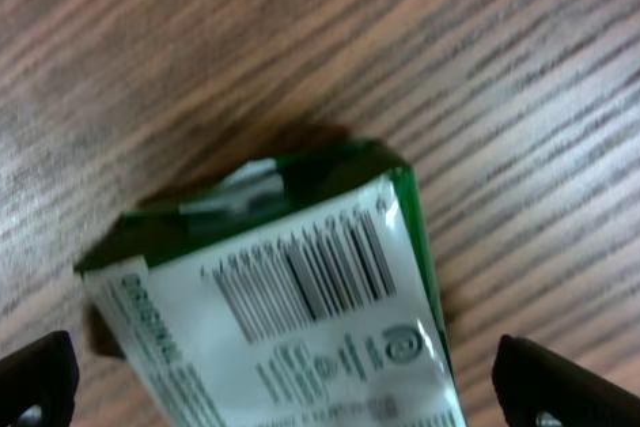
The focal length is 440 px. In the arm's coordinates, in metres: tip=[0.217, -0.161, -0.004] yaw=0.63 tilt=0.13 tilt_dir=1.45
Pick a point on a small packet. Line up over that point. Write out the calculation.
Small packet: at (260, 280)
Where the gripper would land: (295, 355)
Error right in the image ≈ -0.006 m
Error up in the image ≈ 0.029 m
Image right, in the arm's axes = (cos(yaw), sin(yaw)) = (cos(0.63), sin(0.63)) = (0.808, 0.589)
Image up, in the arm's axes = (-sin(yaw), cos(yaw)) = (-0.589, 0.808)
Move = error right × image right + error up × image up = -0.006 × (0.808, 0.589) + 0.029 × (-0.589, 0.808) = (-0.022, 0.020) m
New position = tip + move = (0.217, -0.161) + (-0.022, 0.020) = (0.195, -0.141) m
Distance to move = √((-0.022)² + 0.020²) = 0.030 m
Lined up already (within 0.02 m)? 0.030 ≥ 0.02, so no
